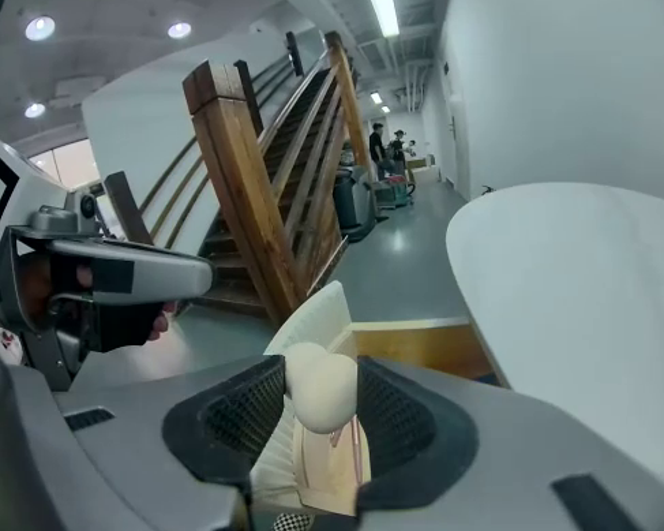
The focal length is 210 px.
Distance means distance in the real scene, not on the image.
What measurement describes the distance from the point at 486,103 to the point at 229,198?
1986 mm

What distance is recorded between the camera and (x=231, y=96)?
1.800 ft

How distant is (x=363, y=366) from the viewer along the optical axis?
98mm

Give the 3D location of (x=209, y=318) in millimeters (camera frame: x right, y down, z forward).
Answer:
(-980, 437, 1485)

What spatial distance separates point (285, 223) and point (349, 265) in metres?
0.870

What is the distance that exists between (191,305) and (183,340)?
1.569ft

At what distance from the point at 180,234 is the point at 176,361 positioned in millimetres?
1200

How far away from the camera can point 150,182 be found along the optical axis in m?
1.424

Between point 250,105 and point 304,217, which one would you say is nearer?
point 304,217

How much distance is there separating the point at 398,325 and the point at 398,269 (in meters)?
1.380

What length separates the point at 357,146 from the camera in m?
2.301

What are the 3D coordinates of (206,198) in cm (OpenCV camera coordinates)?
(-136.5, -72.2, 196.2)

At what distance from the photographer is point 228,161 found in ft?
2.017

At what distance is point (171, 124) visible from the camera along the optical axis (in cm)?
152.1

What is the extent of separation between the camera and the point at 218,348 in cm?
118.6

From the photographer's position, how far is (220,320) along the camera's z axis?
144.0 centimetres

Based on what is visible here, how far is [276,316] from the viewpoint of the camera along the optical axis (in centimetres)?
96.9

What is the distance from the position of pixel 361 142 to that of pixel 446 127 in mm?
1953

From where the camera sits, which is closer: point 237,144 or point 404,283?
point 237,144

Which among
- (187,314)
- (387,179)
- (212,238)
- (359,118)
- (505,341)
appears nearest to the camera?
(505,341)

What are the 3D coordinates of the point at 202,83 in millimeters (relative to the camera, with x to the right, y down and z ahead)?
(-434, -613, 480)

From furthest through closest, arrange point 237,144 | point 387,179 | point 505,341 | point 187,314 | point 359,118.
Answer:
point 387,179, point 359,118, point 187,314, point 237,144, point 505,341

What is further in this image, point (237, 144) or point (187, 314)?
point (187, 314)
